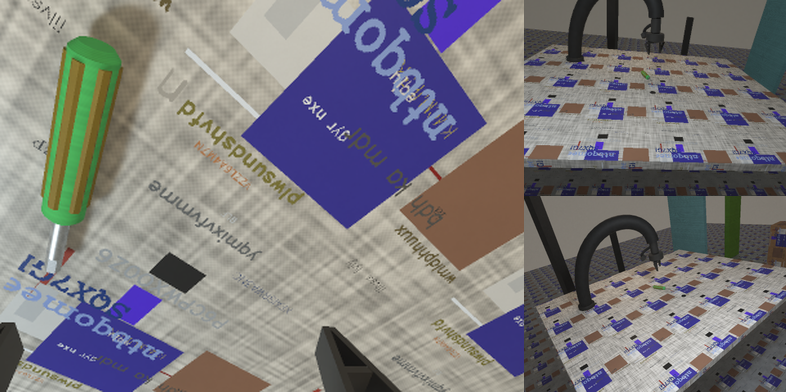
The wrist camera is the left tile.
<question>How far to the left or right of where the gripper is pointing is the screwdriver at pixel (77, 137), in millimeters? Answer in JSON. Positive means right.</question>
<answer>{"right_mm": -40}</answer>
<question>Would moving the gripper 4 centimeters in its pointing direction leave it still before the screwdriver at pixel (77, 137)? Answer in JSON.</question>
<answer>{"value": true}</answer>
